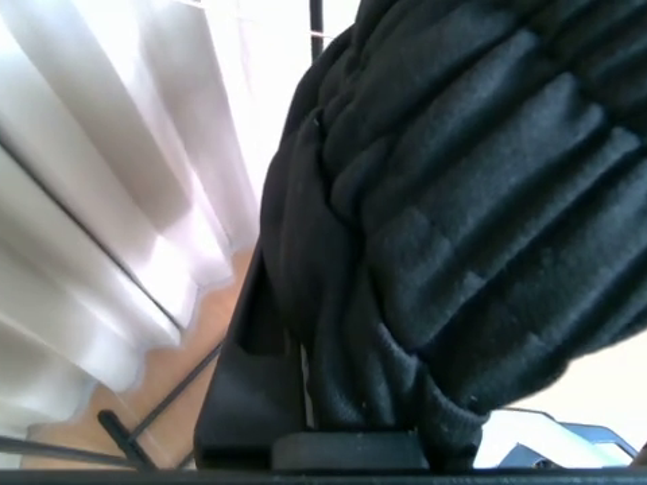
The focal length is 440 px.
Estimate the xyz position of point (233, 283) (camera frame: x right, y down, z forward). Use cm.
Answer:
(-30.2, 13.8, 144.7)

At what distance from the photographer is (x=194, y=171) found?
109.9 centimetres

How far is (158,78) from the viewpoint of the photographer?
0.846 m

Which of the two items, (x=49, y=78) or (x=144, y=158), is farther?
(x=144, y=158)

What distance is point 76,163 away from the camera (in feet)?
2.569

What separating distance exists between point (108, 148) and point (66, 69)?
20.0 centimetres

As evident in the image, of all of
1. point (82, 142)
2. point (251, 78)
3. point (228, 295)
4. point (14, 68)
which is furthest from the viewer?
point (228, 295)

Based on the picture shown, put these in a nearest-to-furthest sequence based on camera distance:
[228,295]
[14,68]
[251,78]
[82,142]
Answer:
[14,68]
[82,142]
[251,78]
[228,295]

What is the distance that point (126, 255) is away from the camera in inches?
38.94

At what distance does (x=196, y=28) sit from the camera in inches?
31.19

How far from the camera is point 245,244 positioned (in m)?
1.451

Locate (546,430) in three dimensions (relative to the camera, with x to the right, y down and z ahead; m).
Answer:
(0.488, 0.415, 1.010)

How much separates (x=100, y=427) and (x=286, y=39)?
1.203 m

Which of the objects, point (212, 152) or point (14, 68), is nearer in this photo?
point (14, 68)

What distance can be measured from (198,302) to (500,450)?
3.136ft

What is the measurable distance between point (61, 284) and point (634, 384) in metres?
1.491

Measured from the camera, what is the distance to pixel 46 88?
682mm

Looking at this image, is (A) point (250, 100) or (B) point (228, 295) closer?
(A) point (250, 100)

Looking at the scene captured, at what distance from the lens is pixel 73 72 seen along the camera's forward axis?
68.2 cm

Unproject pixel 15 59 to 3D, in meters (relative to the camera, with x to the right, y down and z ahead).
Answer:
(-0.460, -0.274, 0.606)

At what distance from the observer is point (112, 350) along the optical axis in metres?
1.181

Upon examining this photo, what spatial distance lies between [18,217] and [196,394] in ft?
2.521

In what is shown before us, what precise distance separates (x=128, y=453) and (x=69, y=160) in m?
0.866
